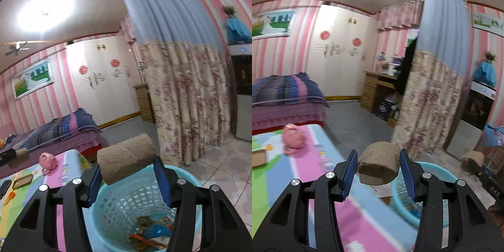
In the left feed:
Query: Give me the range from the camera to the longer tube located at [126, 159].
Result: 11 cm
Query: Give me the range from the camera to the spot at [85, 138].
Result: 121 cm
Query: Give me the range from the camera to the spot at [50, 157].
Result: 45 cm
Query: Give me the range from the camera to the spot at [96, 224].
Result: 18 cm
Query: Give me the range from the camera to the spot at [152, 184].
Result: 33 cm
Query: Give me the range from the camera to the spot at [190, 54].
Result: 64 cm
